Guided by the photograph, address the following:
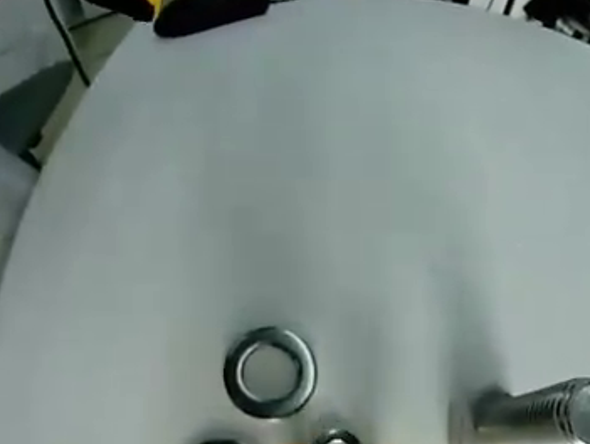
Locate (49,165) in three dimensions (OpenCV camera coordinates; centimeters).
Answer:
(-17.7, -5.0, 21.4)

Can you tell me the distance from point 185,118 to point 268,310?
14.2cm

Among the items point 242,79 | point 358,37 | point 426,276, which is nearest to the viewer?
point 426,276

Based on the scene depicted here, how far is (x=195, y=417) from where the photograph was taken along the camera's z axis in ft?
0.386

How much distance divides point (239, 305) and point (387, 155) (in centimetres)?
11.0

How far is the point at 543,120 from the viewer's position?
0.212 metres

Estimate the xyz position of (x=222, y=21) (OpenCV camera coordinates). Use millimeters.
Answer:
(-70, -194, 297)

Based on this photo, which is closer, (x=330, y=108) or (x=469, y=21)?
(x=330, y=108)

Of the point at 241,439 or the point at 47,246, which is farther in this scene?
the point at 47,246

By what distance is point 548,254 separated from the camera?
14.9 centimetres

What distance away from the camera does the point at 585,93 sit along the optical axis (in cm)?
24.5

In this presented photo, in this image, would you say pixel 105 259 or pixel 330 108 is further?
pixel 330 108

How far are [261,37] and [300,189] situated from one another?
0.179 meters

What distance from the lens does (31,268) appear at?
0.165 metres

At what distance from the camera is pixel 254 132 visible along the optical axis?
20.3 cm

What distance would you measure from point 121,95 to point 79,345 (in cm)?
19.7

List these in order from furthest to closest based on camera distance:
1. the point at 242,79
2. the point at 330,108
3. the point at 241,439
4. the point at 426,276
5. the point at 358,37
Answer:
the point at 358,37 → the point at 242,79 → the point at 330,108 → the point at 426,276 → the point at 241,439

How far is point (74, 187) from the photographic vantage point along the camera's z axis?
19.5 cm

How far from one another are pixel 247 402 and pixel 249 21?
0.322 meters

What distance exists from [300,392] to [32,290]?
0.511ft

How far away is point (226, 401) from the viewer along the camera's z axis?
12.1cm

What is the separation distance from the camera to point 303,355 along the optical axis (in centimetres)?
12.8

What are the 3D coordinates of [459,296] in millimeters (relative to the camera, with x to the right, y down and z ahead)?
(71, 30, 139)
